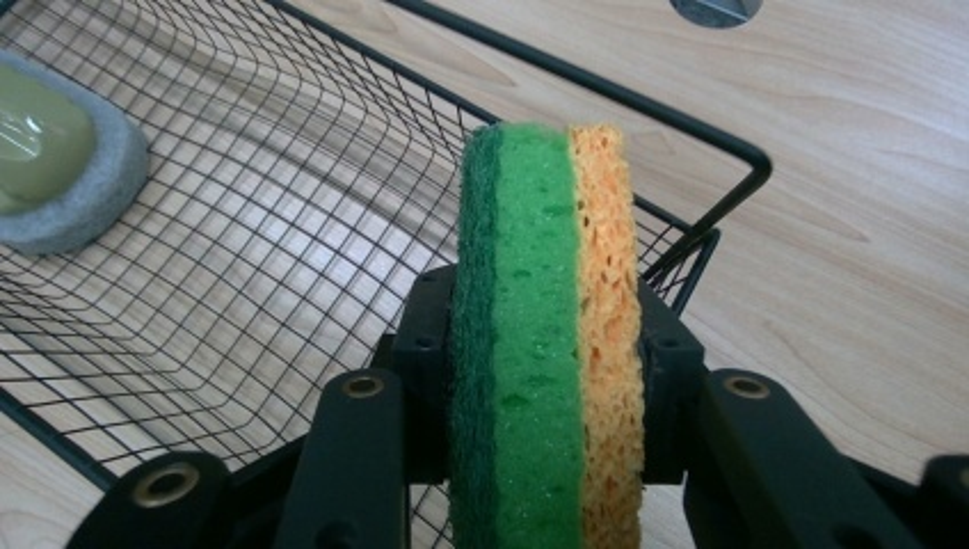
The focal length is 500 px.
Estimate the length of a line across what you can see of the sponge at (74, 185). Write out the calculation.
Real size ≈ 7.8 cm
Edge pixels: (74, 83), (74, 248)
Apparent size = 248 - 83 = 165 px
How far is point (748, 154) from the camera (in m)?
0.10
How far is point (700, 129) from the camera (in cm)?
9.9
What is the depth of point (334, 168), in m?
0.24
